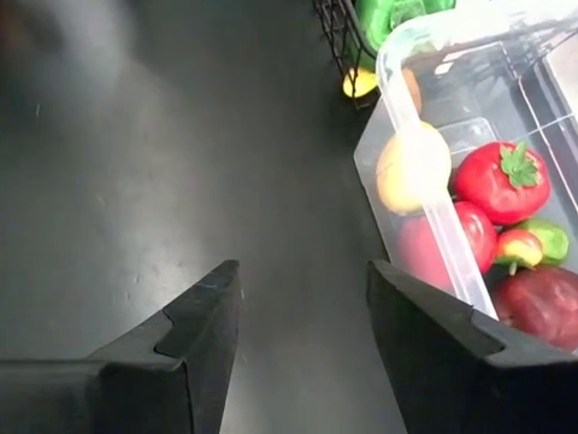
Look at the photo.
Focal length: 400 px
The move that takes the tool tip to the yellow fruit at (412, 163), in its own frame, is 6.2 cm right, 0.7 cm up and 11.1 cm forward.
